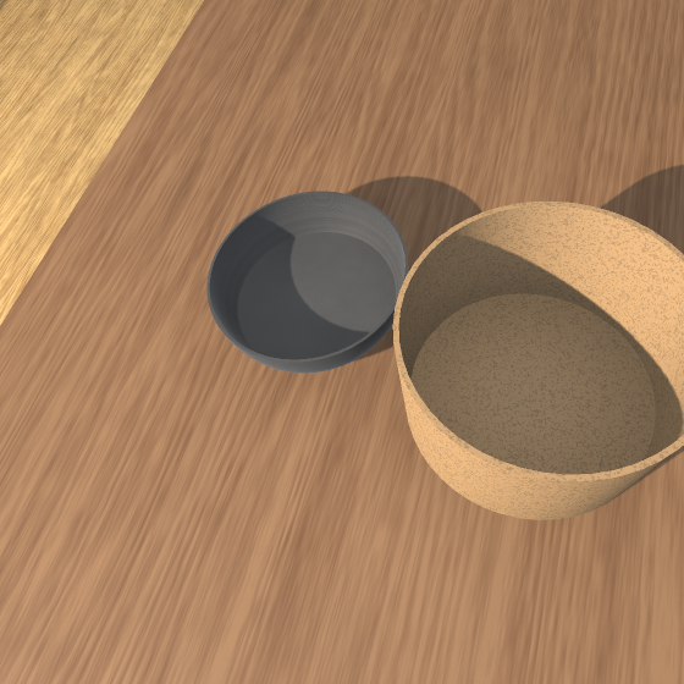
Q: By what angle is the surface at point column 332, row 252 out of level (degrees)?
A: 0°
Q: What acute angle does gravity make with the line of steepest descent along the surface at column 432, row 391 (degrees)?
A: 90°
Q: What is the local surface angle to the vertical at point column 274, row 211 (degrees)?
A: 5°
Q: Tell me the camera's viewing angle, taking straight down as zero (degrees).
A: 29°
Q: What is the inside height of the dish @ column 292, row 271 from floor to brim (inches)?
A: 1.0 inches
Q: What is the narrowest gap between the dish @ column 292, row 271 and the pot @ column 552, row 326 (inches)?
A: 0.4 inches
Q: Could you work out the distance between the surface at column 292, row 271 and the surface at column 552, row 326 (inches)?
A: 5.4 inches
